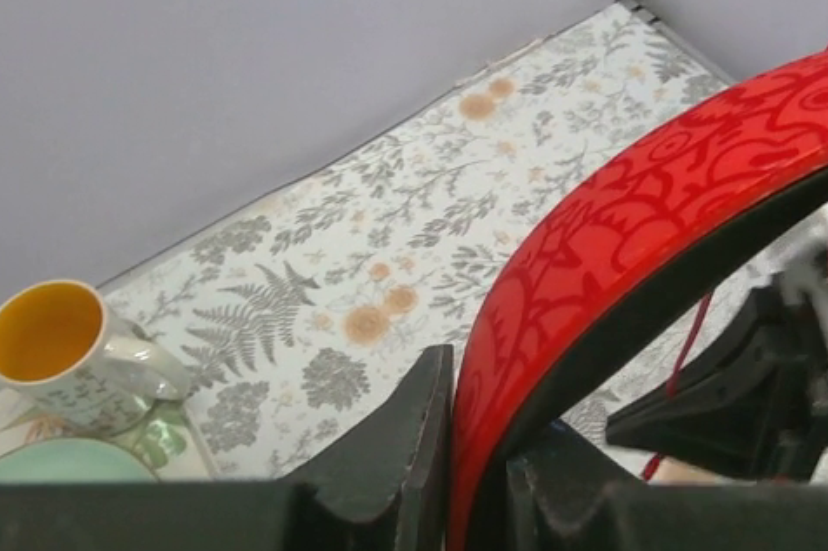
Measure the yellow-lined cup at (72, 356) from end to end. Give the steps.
Physical size ≈ 13.9 cm
Opposite edges: (7, 301), (144, 416)
Size in the image = sqrt((144 - 7)^2 + (416 - 301)^2) = 179 px
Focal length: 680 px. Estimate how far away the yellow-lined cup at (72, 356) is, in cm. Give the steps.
Depth = focal length * physical size / size in the image = 680 * 13.9 / 179 = 52.8 cm
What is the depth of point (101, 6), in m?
0.491
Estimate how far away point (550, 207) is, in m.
0.705
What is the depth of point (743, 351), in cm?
32.3
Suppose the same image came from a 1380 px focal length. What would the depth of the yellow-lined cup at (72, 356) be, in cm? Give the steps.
Depth = focal length * physical size / size in the image = 1380 * 13.9 / 179 = 107.2 cm
